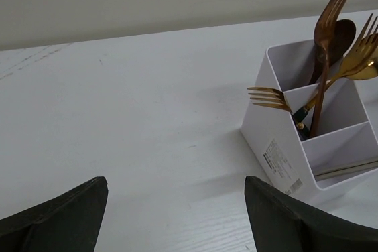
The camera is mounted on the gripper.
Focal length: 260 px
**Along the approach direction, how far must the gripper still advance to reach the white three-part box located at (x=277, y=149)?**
0.111 metres

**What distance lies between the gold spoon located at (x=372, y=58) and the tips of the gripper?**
0.254 metres

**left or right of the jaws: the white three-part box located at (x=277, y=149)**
right

